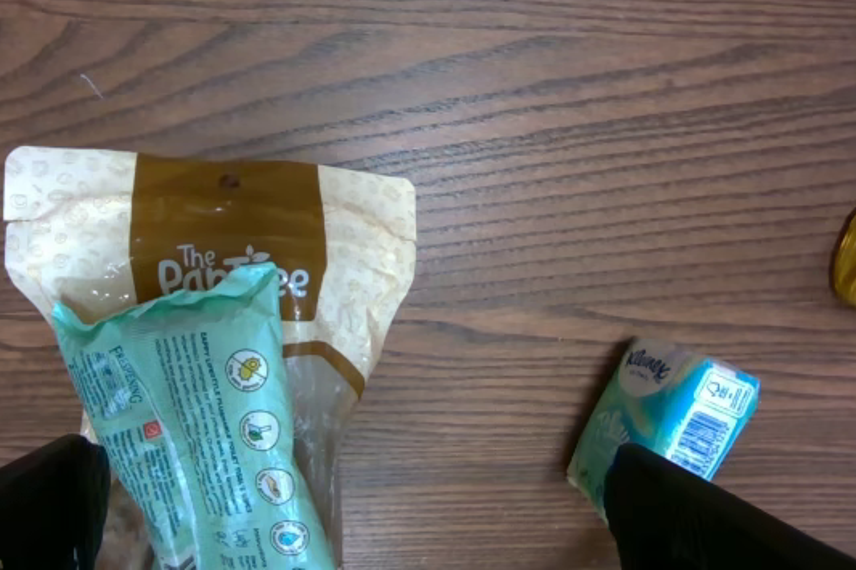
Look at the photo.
Input: Which way should the teal pack at (198, 426) slide to get closer to the centre of the photo, left or right?
Output: Right
Input: Would pulling the brown pouch at (222, 248) to the right bring it closer to the centre of the photo?
Output: Yes
Input: If the right half of the photo were blacked out, could you still see the teal pack at (198, 426)?
Output: Yes
Input: On which side should I place a label so it stays clear of the brown pouch at (222, 248), left or right?
Output: Right
